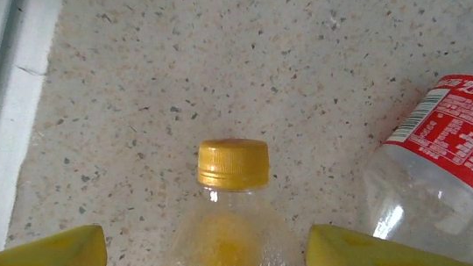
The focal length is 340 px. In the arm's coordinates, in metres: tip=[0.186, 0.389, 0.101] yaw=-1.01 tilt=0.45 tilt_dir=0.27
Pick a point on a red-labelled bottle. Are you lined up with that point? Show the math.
Red-labelled bottle: pixel (436, 154)
Where the gripper would land: (182, 175)
Error right in the image ~ 0.107 m
Error up in the image ~ 0.014 m
Image right, in the arm's axes = (cos(yaw), sin(yaw)) = (cos(-1.01), sin(-1.01)) = (0.532, -0.847)
Image up, in the arm's axes = (-sin(yaw), cos(yaw)) = (0.847, 0.532)
Move = error right * image right + error up * image up = 0.107 * (0.532, -0.847) + 0.014 * (0.847, 0.532) = (0.069, -0.083) m
New position = tip + move = (0.186, 0.389) + (0.069, -0.083) = (0.255, 0.306) m
Length of the move = sqrt(0.069**2 + (-0.083)**2) = 0.108 m
Lined up (within 0.02 m)? 0.108 >= 0.02, so no
